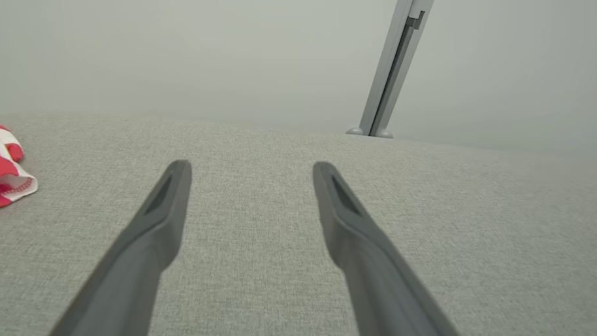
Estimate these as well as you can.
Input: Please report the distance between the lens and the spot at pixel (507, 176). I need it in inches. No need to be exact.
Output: That's 16 inches.
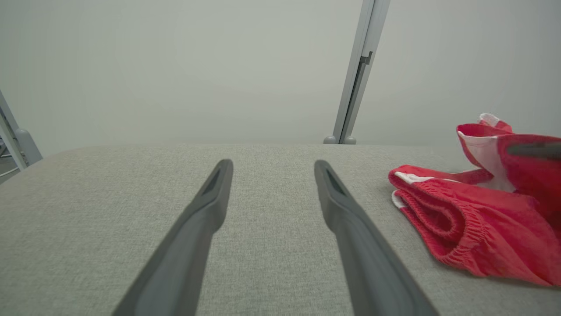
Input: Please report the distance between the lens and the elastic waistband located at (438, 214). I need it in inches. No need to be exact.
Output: That's 8 inches.
